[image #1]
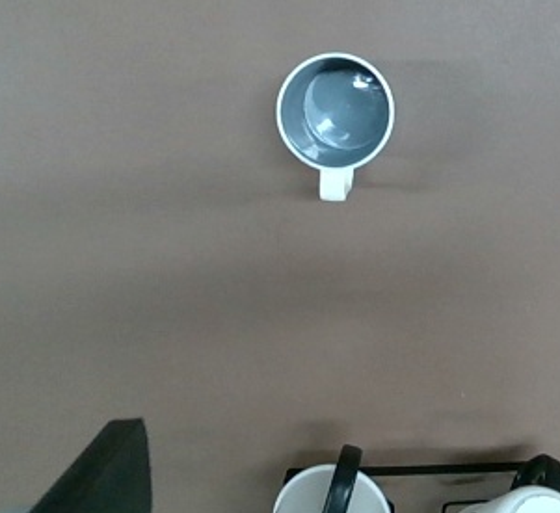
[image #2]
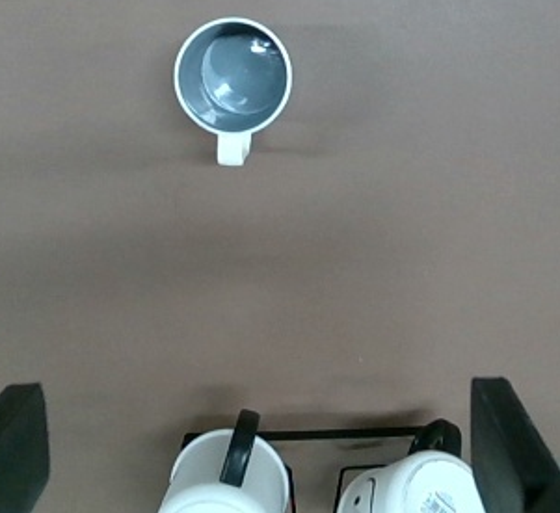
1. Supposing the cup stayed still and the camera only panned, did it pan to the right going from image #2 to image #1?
no
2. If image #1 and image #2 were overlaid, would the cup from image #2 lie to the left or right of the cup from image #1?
left
